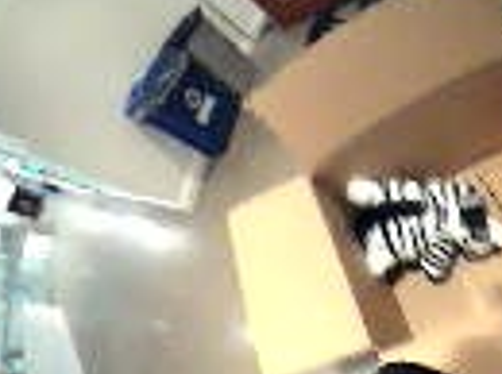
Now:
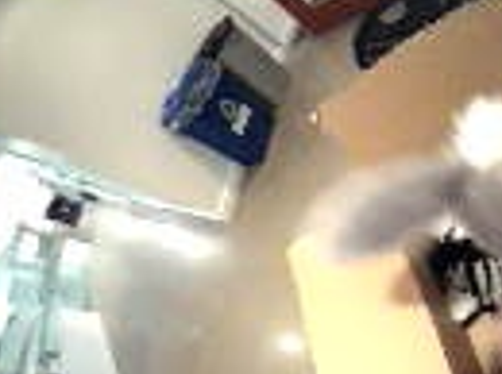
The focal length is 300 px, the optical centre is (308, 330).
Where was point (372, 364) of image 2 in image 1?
[296, 308]
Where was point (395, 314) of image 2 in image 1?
[316, 266]
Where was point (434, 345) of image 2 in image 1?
[347, 289]
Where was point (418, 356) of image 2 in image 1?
[334, 299]
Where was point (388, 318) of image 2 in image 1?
[310, 269]
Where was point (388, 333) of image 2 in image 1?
[309, 282]
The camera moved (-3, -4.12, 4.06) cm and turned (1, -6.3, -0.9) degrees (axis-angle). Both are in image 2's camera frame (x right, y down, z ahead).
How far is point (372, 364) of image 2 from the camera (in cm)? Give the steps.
Same point in image 1: (296, 308)
Lens distortion: small
Corrected for the turn = (296, 308) rotated by (-1, 6.3, 0.9) degrees = (329, 313)
Disparity in y = 313 − 364 = -51 px
Pixels from centre = 313 − 330 = -17 px
Depth = (focal length × move down − pixels from centre × move ahead) ÷ disparity = (300 × (-4.12) − (-17) × 4.06) ÷ (-51) = (-1236 − (-69.02)) ÷ (-51) = -1166.98 ÷ (-51) = 22.9 cm
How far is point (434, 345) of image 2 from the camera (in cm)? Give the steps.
Same point in image 1: (347, 289)
Lens distortion: too large to triangulate
Depth ≈ 20.9 cm
